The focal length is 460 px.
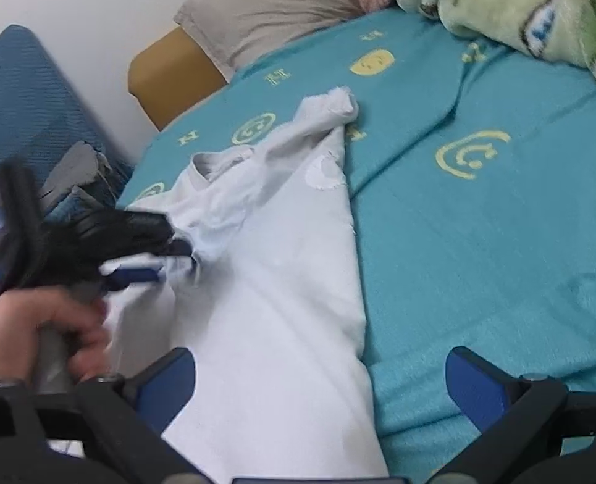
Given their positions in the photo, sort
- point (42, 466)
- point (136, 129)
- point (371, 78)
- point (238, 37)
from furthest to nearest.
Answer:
1. point (136, 129)
2. point (238, 37)
3. point (371, 78)
4. point (42, 466)

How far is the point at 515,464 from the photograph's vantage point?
0.195ft

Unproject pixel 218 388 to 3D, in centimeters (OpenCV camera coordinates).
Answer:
(-5.0, 9.1, 27.4)

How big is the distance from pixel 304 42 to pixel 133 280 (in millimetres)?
664

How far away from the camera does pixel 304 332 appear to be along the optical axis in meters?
0.276

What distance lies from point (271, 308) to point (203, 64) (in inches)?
34.55

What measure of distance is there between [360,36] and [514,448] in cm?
81.2

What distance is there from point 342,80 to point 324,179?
30.7 centimetres

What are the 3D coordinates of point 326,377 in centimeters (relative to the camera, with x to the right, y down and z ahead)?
(1.5, 7.2, 23.8)

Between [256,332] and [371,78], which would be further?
[371,78]

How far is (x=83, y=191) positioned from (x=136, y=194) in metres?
0.363

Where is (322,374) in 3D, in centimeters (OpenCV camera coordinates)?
(1.3, 7.1, 24.1)

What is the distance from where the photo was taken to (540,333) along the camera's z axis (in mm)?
215

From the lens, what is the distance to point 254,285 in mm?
343

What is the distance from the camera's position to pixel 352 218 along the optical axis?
0.354m

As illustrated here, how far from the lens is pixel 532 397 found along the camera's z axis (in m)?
0.082

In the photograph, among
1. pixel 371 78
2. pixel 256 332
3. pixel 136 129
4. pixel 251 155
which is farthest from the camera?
pixel 136 129

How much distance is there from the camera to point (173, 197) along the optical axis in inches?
22.67

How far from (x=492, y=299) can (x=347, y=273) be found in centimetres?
9.8

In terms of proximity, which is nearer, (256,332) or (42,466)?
(42,466)

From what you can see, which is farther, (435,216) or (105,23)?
(105,23)

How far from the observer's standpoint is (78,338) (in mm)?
272

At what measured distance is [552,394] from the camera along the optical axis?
8.1 cm
